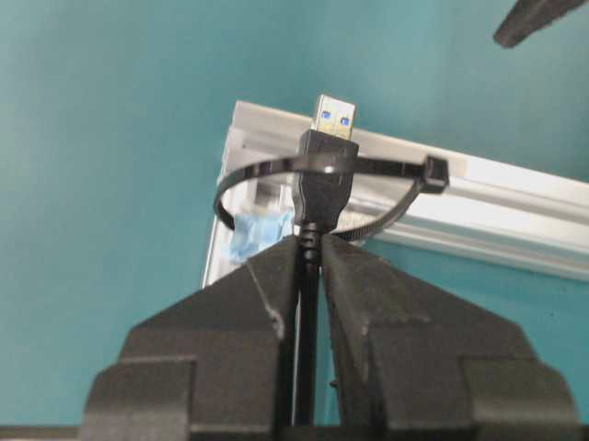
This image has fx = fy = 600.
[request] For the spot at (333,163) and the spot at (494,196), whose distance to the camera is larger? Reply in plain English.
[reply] The more distant is the spot at (494,196).
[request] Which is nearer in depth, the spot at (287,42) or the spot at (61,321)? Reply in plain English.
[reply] The spot at (61,321), I think.
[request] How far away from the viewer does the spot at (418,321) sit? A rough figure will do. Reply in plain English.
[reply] Close to 9 centimetres.
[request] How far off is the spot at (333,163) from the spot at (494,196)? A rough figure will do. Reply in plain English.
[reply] I'd say 9 centimetres.
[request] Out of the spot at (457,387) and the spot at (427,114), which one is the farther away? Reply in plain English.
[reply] The more distant is the spot at (427,114).
